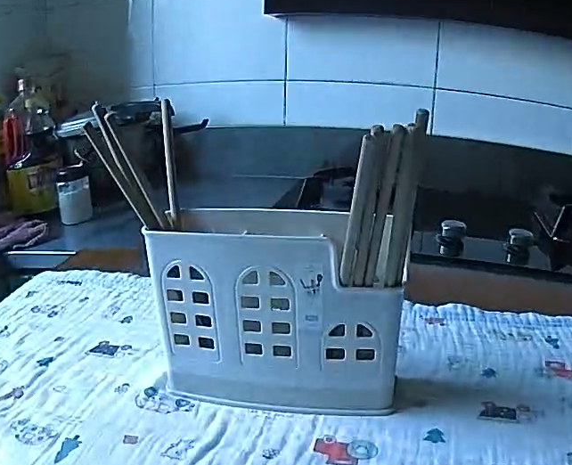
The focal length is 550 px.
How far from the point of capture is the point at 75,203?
100.9 cm

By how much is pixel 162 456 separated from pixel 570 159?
107.8 centimetres

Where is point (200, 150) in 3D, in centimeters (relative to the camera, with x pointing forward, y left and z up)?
(131.5, 20.5, 20.3)

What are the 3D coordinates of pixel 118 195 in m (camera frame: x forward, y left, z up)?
(1.190, 0.371, 0.096)

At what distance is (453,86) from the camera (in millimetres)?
1152

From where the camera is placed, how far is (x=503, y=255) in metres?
0.81

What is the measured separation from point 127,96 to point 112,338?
954mm

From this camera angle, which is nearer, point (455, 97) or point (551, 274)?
point (551, 274)

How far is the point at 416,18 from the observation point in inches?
44.13

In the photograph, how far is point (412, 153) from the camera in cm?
29.9

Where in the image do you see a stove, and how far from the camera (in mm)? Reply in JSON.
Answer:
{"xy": [532, 248], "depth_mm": 853}

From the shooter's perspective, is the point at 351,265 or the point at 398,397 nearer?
the point at 351,265

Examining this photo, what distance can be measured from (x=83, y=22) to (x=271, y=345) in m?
1.24

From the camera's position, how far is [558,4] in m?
0.98

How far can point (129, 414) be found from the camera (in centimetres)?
41.9

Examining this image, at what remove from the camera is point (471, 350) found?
0.50 m

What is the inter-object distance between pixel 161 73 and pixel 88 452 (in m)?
1.11

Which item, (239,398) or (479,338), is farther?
(479,338)
